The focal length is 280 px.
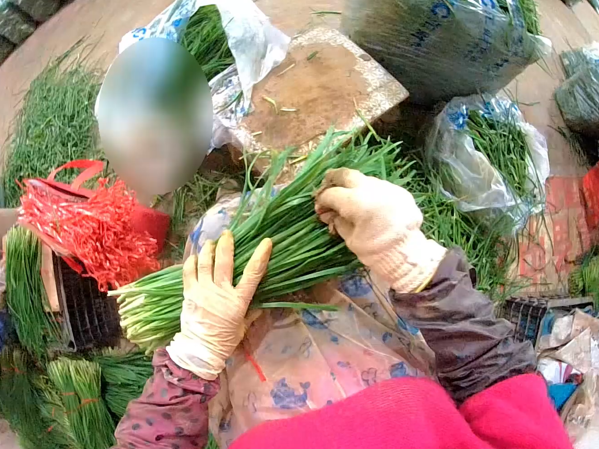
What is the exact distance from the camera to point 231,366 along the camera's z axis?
1.082 feet

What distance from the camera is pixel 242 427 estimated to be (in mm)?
270

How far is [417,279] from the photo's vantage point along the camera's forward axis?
0.806 ft

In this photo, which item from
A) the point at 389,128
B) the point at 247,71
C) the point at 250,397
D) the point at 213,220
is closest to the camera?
the point at 250,397

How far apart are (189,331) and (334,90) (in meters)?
0.61

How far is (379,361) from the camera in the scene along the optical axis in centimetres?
29.5

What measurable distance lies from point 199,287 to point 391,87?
650 millimetres

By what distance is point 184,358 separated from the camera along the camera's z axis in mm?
262

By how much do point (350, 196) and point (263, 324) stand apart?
0.728 feet

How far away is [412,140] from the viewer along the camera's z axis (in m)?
0.82

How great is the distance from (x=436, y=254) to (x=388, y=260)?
0.05 m

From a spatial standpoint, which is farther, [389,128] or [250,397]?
[389,128]

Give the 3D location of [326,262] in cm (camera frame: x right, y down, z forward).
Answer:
(3.4, 4.7, 34.1)

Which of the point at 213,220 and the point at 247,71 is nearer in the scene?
the point at 213,220

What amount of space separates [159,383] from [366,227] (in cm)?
28.2

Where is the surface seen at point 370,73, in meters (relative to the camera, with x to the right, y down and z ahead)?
(0.192, -0.395, 0.633)

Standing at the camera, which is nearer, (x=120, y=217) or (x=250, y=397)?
(x=250, y=397)

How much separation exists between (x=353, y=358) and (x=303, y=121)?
1.692 feet

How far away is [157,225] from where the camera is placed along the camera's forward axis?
0.78 meters

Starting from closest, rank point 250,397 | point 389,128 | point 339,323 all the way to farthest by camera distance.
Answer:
point 250,397, point 339,323, point 389,128

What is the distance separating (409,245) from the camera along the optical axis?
253mm

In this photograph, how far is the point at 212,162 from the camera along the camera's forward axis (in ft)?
2.90

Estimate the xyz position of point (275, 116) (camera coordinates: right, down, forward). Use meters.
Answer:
(-0.053, -0.256, 0.623)
